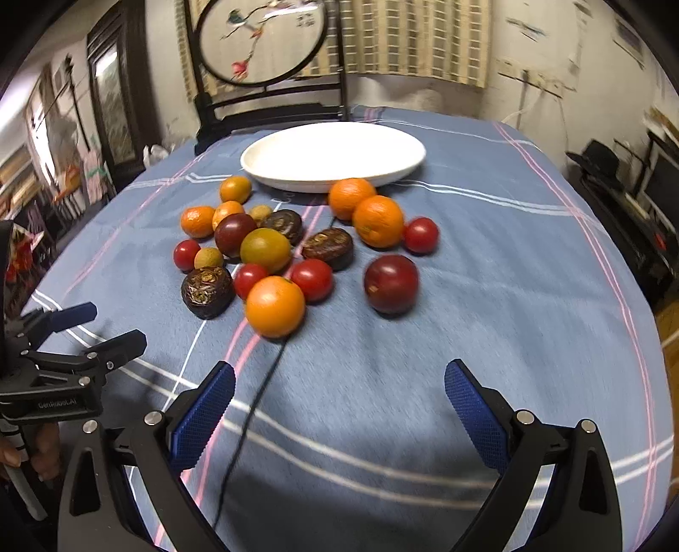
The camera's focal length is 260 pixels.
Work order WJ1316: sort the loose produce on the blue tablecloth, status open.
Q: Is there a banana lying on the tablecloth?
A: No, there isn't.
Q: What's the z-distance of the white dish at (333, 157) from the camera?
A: 35.4 cm.
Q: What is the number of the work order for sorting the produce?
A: WJ1316
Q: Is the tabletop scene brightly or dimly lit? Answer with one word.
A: Brightly
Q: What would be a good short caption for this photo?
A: Robot grippers facing assorted fruit on a table
